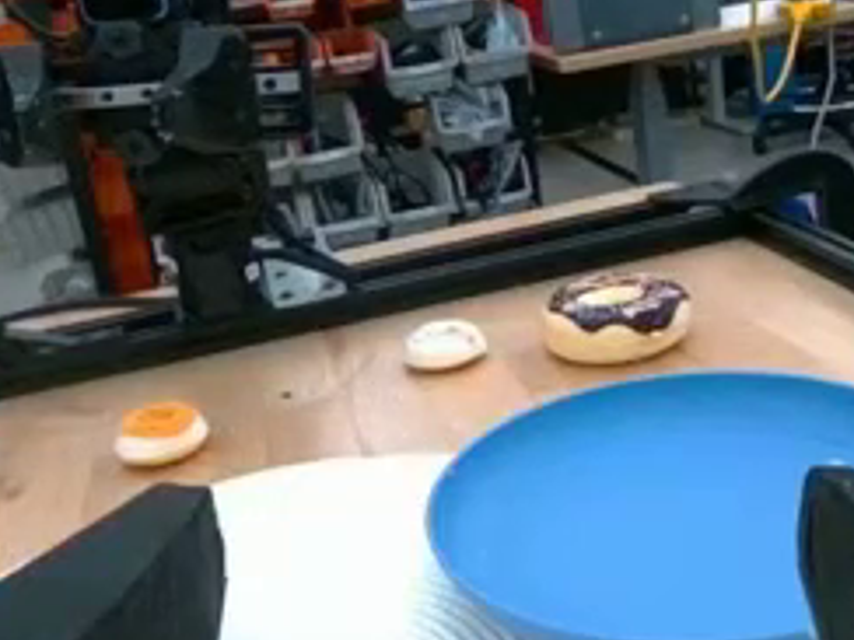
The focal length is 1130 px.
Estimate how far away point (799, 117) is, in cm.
351.0
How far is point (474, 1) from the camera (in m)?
2.315
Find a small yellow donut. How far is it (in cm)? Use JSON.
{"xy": [166, 431], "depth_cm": 60.3}
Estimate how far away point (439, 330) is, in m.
0.685
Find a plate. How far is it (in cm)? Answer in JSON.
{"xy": [617, 505], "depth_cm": 45.0}
